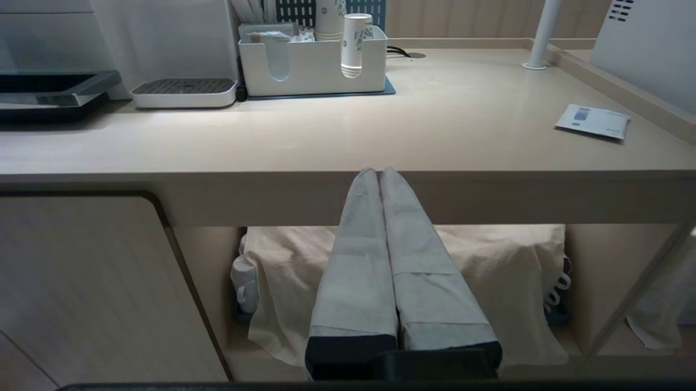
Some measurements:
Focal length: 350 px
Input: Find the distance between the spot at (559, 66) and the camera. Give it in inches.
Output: 34.2 inches.
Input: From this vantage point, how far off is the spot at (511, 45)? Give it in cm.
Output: 102.1 centimeters.
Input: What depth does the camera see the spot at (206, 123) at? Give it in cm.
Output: Close to 61.4 centimeters.
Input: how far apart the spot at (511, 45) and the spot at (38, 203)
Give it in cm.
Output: Best guess: 114.7 centimeters.
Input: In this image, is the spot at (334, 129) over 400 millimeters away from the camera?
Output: Yes.
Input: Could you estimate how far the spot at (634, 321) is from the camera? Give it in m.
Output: Maybe 0.824 meters.
